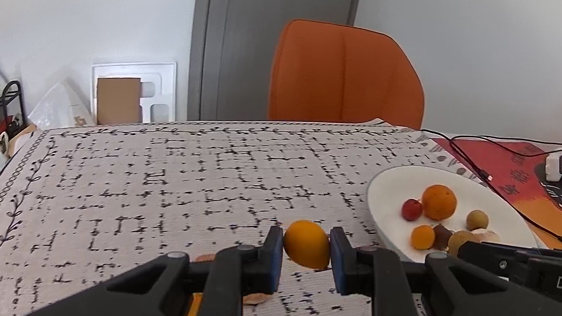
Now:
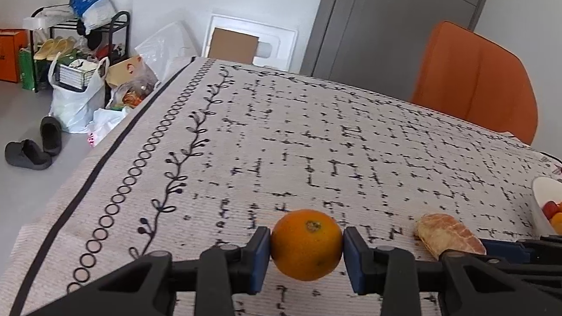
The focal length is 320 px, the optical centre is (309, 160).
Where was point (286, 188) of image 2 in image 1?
[69, 258]
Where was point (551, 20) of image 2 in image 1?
out of view
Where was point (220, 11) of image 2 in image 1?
[100, 60]
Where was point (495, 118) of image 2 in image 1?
[374, 104]
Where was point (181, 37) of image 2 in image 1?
[67, 95]
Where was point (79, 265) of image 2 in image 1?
out of view
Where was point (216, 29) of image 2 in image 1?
[99, 79]
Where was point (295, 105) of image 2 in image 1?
[104, 162]
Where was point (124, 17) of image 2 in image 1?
[14, 87]
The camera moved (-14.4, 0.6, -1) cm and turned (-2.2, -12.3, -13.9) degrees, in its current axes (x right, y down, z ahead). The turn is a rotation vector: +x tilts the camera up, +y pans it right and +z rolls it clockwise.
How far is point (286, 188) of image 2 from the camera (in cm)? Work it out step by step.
In image 1: (69, 258)
Lens distortion: too large to triangulate
Estimated depth ≈ 24.8 cm
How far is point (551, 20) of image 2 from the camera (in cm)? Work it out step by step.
In image 1: out of view, so can't triangulate
Estimated depth ≈ 96.0 cm
